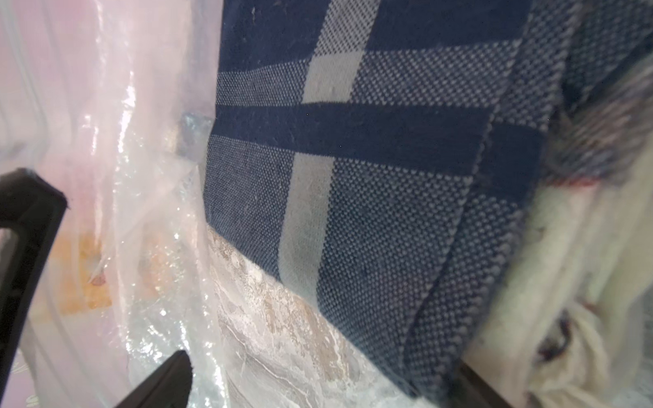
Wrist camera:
Depth to the point at (635, 370), please. Answer: Its depth is about 9.2 cm.
Give the depth of the point at (528, 190) relative to the camera. Answer: Roughly 8.5 cm from the viewpoint.
What is the direct line distance between the point at (528, 190) and the point at (465, 232)? Answer: Just about 2.0 cm.
What depth would a depth sensor at the camera report for the point at (465, 232)? Answer: Estimated at 9.1 cm.
So how far away from us is the point at (237, 296) in this picture? Answer: The point at (237, 296) sits about 27.6 cm away.
